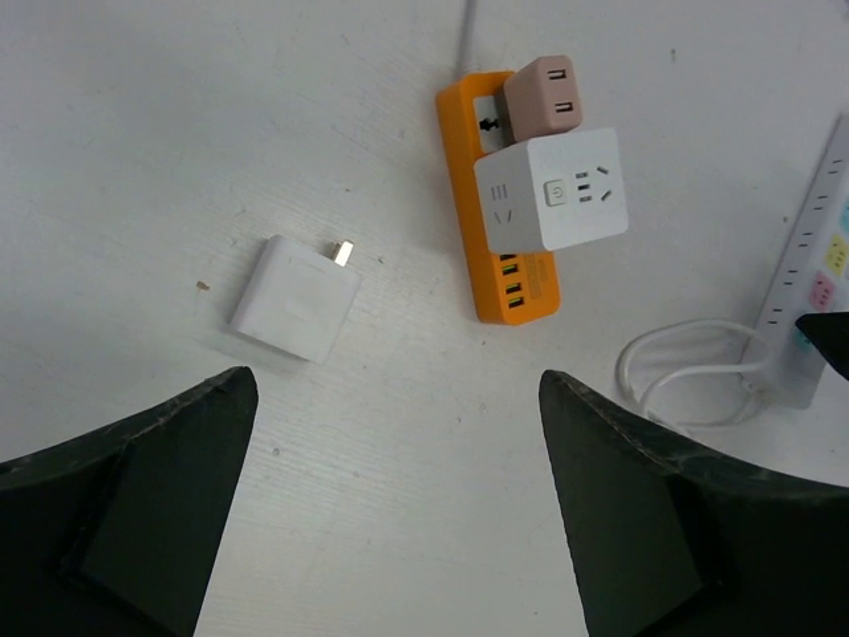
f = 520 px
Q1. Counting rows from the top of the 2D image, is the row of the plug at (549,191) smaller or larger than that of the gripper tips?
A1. smaller

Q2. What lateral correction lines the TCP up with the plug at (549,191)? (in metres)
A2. right by 0.074

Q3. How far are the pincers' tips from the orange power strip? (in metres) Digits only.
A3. 0.208

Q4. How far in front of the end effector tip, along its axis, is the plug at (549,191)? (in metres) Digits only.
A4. 0.142

